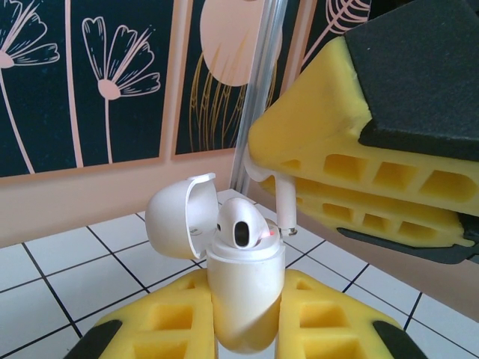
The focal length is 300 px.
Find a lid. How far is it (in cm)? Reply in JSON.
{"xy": [182, 212], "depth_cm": 7.7}
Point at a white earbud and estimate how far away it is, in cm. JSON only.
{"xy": [242, 224], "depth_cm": 7.3}
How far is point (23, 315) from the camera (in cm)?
35.4
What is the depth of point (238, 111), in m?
0.775
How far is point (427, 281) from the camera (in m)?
0.594
